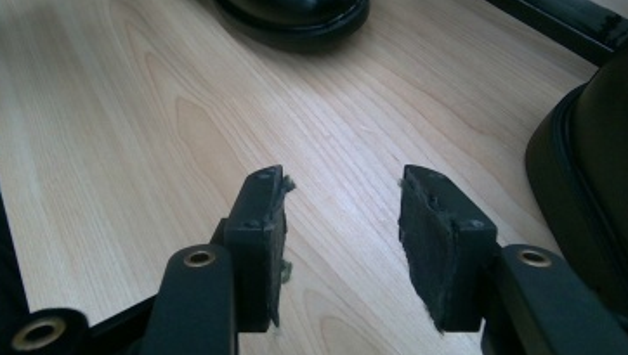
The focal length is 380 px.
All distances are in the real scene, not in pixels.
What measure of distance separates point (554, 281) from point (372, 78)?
7.73 inches

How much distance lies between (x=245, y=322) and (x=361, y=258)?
0.115m

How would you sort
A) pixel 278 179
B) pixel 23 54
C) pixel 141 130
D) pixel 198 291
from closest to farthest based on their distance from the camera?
1. pixel 198 291
2. pixel 278 179
3. pixel 141 130
4. pixel 23 54

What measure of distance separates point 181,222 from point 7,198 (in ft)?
0.413

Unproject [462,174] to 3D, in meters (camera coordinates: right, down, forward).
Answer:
(0.079, -0.002, 0.201)

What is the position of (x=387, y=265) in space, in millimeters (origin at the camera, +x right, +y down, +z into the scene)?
(36, 43, 184)

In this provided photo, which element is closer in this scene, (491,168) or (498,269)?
(498,269)

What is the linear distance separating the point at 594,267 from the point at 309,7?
0.639 feet

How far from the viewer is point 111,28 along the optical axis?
1.003 feet

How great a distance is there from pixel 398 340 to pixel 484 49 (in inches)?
7.25

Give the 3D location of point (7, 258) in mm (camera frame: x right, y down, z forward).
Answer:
(-206, 55, 252)

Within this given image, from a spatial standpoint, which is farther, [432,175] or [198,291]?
[432,175]

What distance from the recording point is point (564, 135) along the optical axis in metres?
0.165

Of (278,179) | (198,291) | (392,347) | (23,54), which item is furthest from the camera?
(23,54)

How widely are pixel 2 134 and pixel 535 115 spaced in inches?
13.87

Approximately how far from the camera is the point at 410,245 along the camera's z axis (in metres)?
0.102

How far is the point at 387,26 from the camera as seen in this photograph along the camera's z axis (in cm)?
26.1

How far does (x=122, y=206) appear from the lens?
223 millimetres

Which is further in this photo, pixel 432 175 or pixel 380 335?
pixel 380 335

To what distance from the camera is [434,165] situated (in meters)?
0.206

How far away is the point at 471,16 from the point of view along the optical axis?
254 mm

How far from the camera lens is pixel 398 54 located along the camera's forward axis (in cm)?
24.7

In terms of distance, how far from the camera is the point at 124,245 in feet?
0.691
